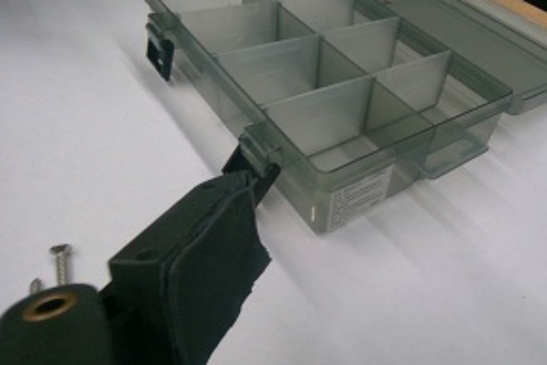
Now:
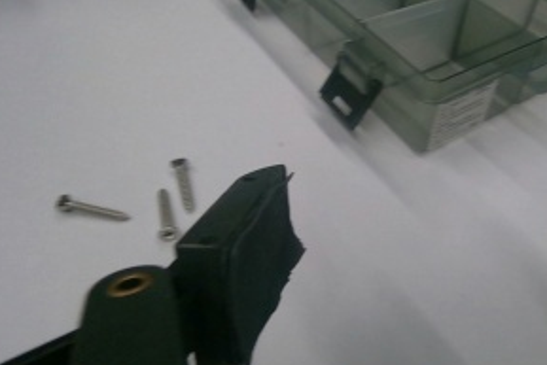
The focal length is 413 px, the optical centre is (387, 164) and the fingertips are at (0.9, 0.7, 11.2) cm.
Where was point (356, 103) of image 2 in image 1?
[257, 184]
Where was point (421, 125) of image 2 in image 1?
[323, 204]
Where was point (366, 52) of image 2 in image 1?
[265, 136]
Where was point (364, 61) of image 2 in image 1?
[263, 146]
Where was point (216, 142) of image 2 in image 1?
[107, 224]
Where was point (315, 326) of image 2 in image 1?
out of view
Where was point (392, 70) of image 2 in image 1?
[289, 157]
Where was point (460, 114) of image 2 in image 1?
[357, 196]
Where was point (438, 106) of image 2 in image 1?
[331, 194]
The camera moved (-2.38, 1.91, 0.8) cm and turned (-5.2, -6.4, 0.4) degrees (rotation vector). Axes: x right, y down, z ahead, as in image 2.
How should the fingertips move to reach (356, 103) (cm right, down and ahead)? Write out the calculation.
Same point in image 1: (257, 184)
Lens distortion: small
With the camera's turn undone = (257, 184) rotated by (5.2, 6.4, -0.4) degrees = (306, 147)
Disparity in x = 306 - 356 = -50 px
Pixels from centre = 306 - 387 = -81 px
Depth = (focal length · move right - pixels from centre · move ahead) / disparity = (413 · (-2.38) - (-81) · 0.8) / (-50) = (-982.94 - (-64.8)) / (-50) = -918.14 / (-50) = 18.4 cm
Right of the camera = (x - centre x) · depth / focal length = (356 - 387) · 18.4 / 413 = -1.4 cm
Down from the camera = (y - centre y) · depth / focal length = (103 - 164) · 18.4 / 413 = -2.7 cm
Offset = (right, down, depth) - fingertips = (-1.4, -2.7, 18.4) - (0.9, 0.7, 11.2) = (-2.3, -3.4, 7.2) cm
Would the fingertips close on that exact spot? no
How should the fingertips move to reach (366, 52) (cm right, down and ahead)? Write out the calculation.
Same point in image 1: (265, 136)
Lens distortion: small
With the camera's turn undone = (265, 136) rotated by (5.2, 6.4, -0.4) degrees = (313, 100)
Disparity in x = 313 - 366 = -53 px
Pixels from centre = 313 - 387 = -74 px
Depth = (focal length · move right - pixels from centre · move ahead) / disparity = (413 · (-2.38) - (-74) · 0.8) / (-53) = (-982.94 - (-59.2)) / (-53) = -923.74 / (-53) = 17.4 cm
Right of the camera = (x - centre x) · depth / focal length = (366 - 387) · 17.4 / 413 = -0.9 cm
Down from the camera = (y - centre y) · depth / focal length = (52 - 164) · 17.4 / 413 = -4.7 cm
Offset = (right, down, depth) - fingertips = (-0.9, -4.7, 17.4) - (0.9, 0.7, 11.2) = (-1.8, -5.4, 6.2) cm
Would the fingertips close on that exact spot? no
